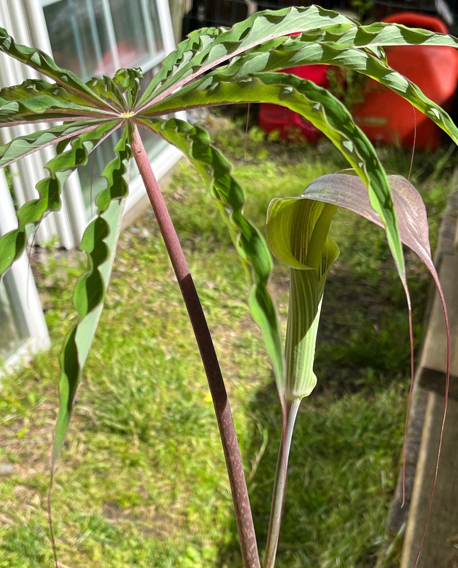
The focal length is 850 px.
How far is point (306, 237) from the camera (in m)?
0.526
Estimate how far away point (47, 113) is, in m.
0.527
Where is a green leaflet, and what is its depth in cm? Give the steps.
Pixel: (92, 284)
Edges: (52, 464), (126, 125)
Size in the image = √((126 − 52)² + (464 − 125)²) = 347 px
Actual size ≈ 18.2 cm
Distance from the camera = focal length × actual size ÷ size in the image = 850 × 18.2 ÷ 347 = 44.6 cm
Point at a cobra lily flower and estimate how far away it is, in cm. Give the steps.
Pixel: (306, 280)
Edges: (301, 197), (301, 398)
Size in the image = 398 − 197 = 201 px
Actual size ≈ 12.6 cm
Distance from the camera = focal length × actual size ÷ size in the image = 850 × 12.6 ÷ 201 = 53.3 cm
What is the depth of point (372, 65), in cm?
48.9
